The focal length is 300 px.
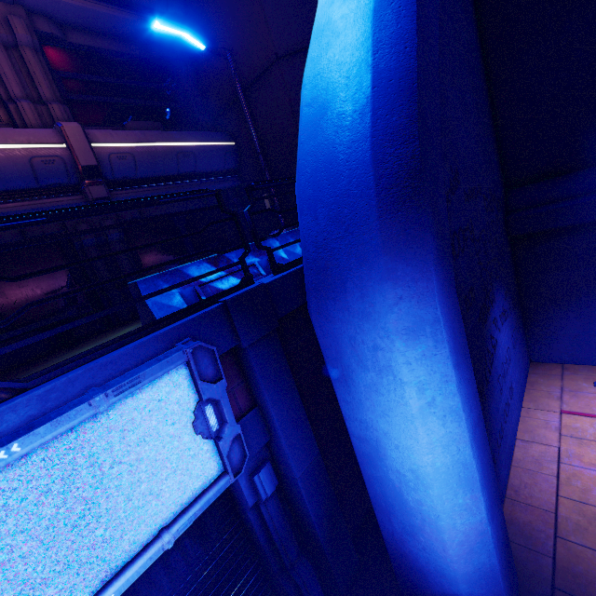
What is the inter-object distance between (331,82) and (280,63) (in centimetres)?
637

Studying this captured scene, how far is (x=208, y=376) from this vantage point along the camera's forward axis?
2.78 m

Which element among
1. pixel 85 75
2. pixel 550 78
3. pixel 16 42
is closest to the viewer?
pixel 550 78

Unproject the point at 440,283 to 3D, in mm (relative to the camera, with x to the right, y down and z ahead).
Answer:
(1292, -130, 2693)

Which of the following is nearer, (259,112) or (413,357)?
(413,357)

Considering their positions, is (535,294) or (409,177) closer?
(409,177)

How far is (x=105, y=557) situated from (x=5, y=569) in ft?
2.07

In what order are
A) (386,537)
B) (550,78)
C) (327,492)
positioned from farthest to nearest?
1. (550,78)
2. (327,492)
3. (386,537)

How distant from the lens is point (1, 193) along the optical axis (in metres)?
6.19

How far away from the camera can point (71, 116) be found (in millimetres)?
7457

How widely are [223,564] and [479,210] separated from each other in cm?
671

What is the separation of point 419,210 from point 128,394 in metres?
2.80

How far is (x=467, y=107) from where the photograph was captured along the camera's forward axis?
205 inches

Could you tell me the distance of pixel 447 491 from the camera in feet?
9.93

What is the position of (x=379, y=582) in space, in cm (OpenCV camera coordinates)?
(119, 416, 436)

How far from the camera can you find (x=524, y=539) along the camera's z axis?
4.29 meters

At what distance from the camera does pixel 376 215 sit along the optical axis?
2.63 meters

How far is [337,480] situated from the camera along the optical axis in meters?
4.86

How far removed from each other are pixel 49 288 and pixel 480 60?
11.1 m

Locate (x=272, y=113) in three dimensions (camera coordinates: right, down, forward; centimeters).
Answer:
(-75, -539, 869)

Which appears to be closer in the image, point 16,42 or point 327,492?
point 327,492

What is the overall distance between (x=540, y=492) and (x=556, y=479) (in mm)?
395

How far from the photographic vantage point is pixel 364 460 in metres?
3.56
